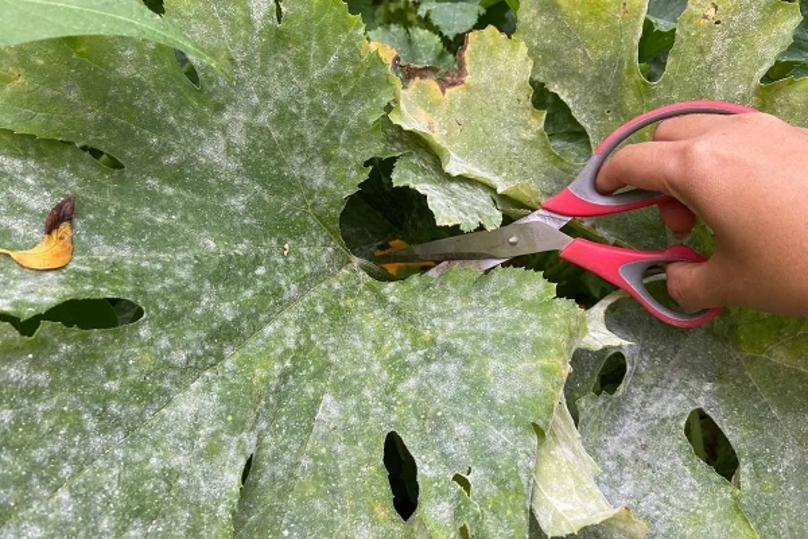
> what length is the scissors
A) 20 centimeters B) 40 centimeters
A
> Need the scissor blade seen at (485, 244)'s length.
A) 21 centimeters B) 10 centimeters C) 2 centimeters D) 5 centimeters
B
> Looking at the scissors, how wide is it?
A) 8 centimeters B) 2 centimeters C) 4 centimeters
A
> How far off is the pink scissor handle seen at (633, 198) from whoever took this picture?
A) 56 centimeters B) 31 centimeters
A
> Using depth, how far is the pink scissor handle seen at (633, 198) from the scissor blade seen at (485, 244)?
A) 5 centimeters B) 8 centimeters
B
